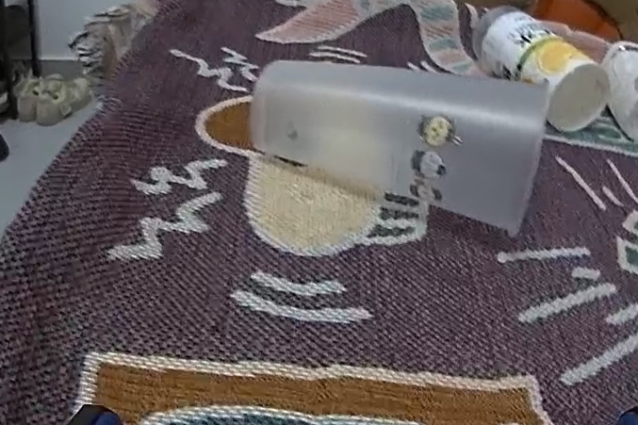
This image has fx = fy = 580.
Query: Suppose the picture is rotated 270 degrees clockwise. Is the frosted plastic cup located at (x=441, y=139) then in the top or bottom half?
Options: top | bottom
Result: top
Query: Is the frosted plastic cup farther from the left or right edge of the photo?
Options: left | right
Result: left
